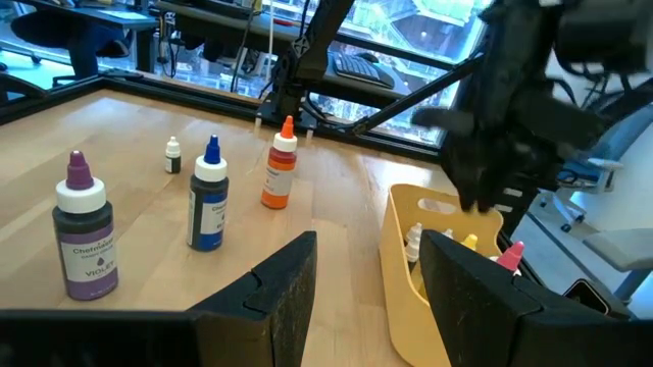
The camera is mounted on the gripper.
Query: Is the orange bottle at (282, 157) too wide to fit between gripper fingers that open to 6.6 centimeters? True or false?
Result: false
Query: From the camera's point of view, does the purple-capped bottle at (83, 213) need to move closer or farther to get to the orange bottle at (282, 157)?
Result: farther
Query: Given the orange bottle at (282, 157), is the purple-capped bottle at (83, 213) down or up from it in the picture?
Result: down
Query: Is the purple-capped bottle at (83, 213) found to the left or right of the orange bottle at (282, 157) in this wrist-cam image?
Result: left
